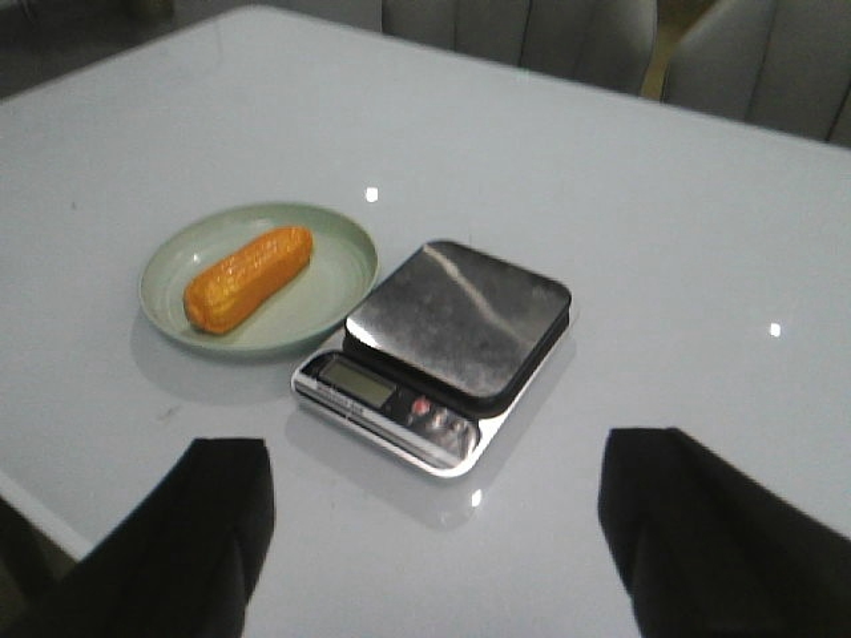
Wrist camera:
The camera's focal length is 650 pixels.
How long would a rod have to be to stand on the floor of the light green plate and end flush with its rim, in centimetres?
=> 2.4 centimeters
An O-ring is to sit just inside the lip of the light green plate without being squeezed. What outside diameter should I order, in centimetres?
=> 19.2 centimeters
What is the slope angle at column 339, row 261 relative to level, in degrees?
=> 11 deg
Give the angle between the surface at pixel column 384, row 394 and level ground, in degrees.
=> 2 deg
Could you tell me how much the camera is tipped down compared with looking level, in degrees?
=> 42 deg
